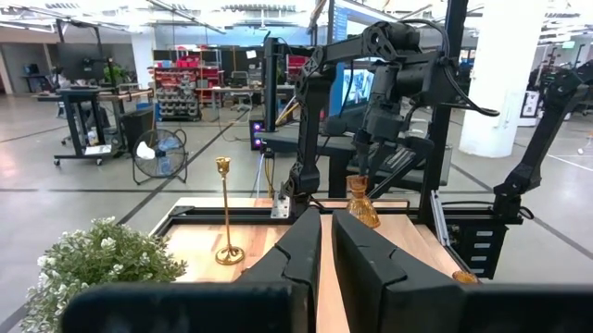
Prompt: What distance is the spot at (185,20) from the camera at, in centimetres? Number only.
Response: 407

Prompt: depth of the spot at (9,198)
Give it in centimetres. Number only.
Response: 240

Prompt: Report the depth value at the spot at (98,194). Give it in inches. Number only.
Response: 98

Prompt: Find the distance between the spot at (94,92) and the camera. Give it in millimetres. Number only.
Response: 2921

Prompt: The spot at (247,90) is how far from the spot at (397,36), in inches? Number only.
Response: 157

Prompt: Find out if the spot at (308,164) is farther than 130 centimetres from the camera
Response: No

